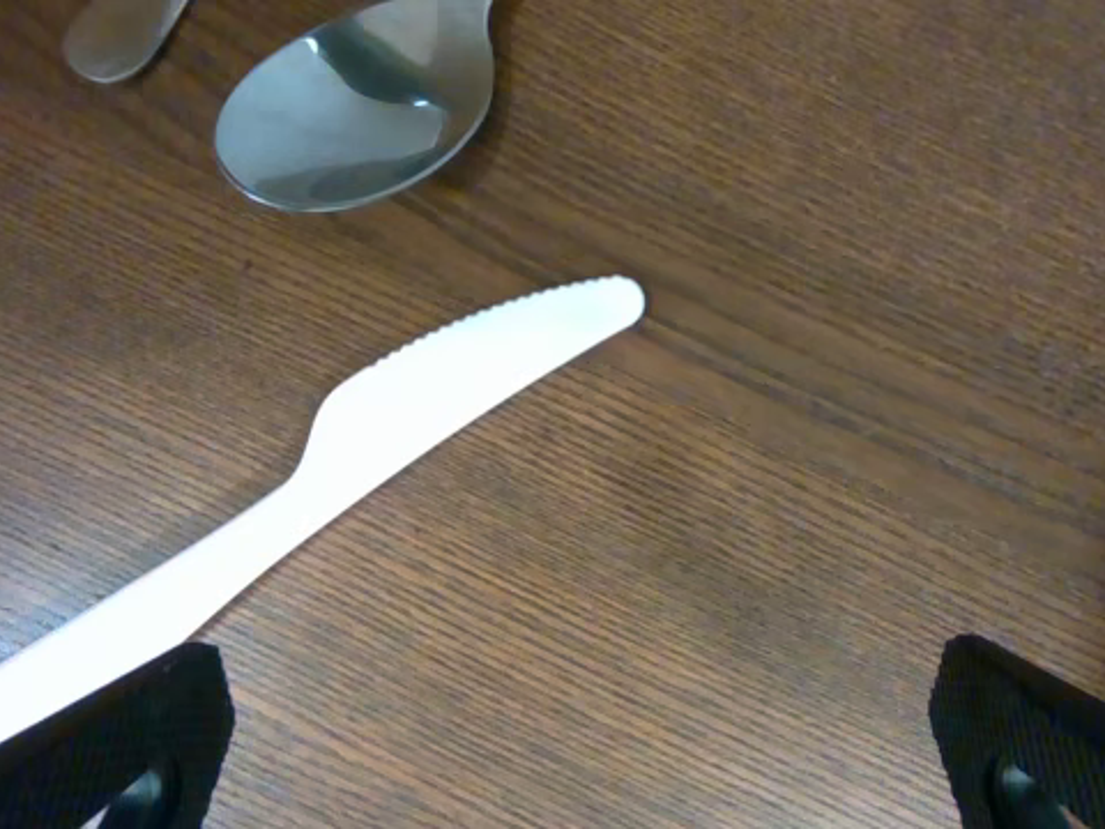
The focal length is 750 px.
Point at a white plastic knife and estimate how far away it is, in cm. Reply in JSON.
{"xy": [424, 392], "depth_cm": 16.0}
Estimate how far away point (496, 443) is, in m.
0.162
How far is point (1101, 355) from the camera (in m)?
0.162
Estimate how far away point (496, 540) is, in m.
0.161
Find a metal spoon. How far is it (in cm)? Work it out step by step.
Position in the image: (351, 113)
Endpoints: (221, 165), (492, 53)
Size in pixels = sqrt((492 - 221)^2 + (165 - 53)^2) = 293 px
True size: about 6.1 cm
Distance = focal length * true size / size in pixels = 750 * 6.1 / 293 = 15.6 cm
